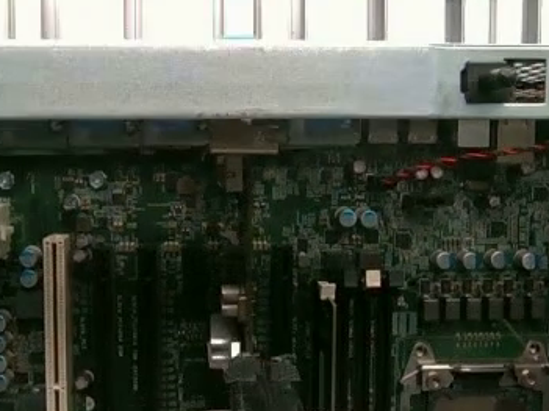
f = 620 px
**Question:** I want to know how far point column 315, row 361 is from point column 468, row 289. In centimeters, please.
**Answer:** 8.1

**Question:** So how far away from us is point column 473, row 322 in this picture (centimeters)?
**Answer:** 30.3

**Question:** how far between point column 10, row 258 and point column 174, row 308
In centimeters, please.
**Answer:** 7.8

**Question:** Guess how far point column 108, row 80 is from the lens. In centimeters, please.
**Answer:** 12.8

**Question:** Tell me whether point column 402, row 103 is closer to the camera than point column 174, row 308.
**Answer:** Yep

**Question:** Camera distance of point column 315, row 361 (centimeters)?
**Answer:** 29.3

**Question:** What's the camera depth reading for point column 10, row 258 (centimeters)?
**Answer:** 27.2

**Question:** Estimate how far from the lens point column 468, row 289 is. In centimeters, please.
**Answer:** 30.1

